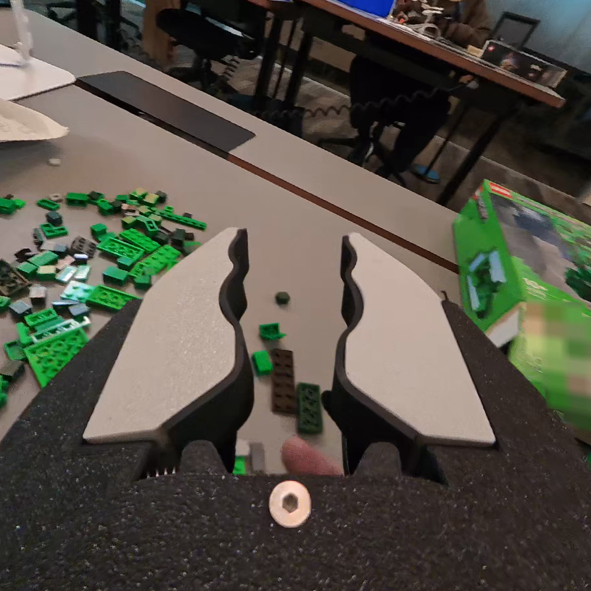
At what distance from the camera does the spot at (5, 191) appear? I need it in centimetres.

30 cm

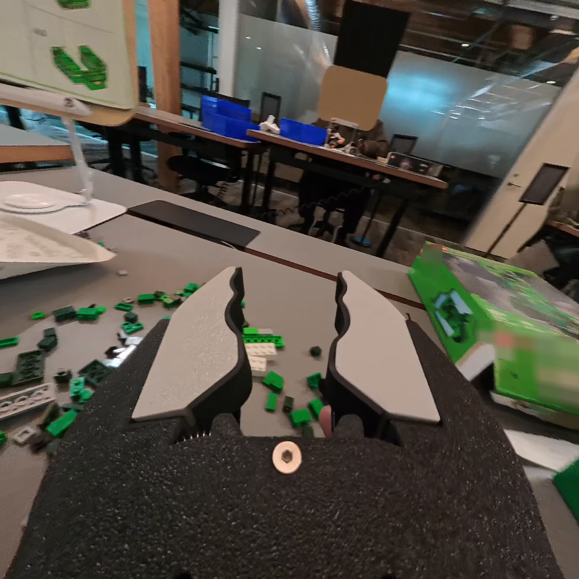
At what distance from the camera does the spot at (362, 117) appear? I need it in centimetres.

134 cm

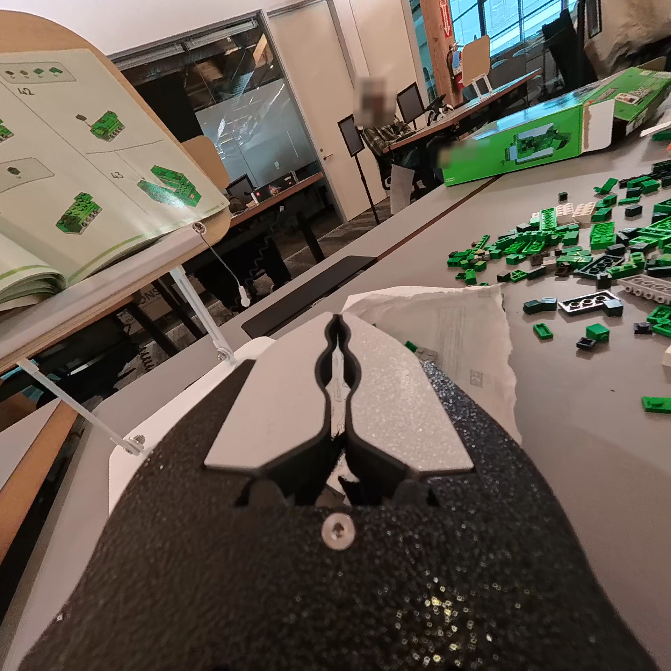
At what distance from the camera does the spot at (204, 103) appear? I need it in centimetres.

310 cm

